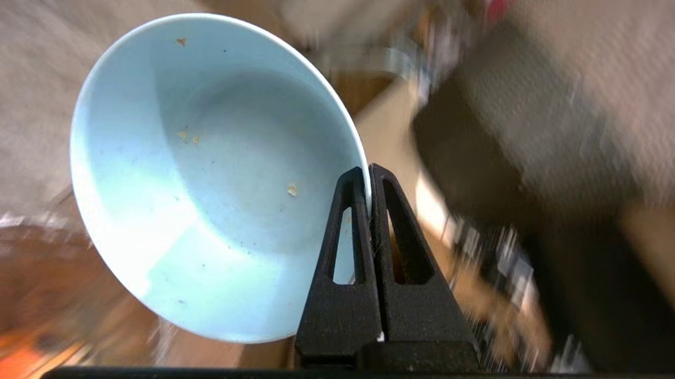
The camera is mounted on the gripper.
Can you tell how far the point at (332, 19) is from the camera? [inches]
roughly 58.9 in
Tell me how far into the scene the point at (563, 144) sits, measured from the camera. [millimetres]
roughly 487 mm
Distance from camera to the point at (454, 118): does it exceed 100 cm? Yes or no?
no
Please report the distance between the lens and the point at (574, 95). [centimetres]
roughly 45.8 cm
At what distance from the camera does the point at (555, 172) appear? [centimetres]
roughly 51.4 cm
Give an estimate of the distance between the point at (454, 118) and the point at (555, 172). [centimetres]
roughly 18.1 cm
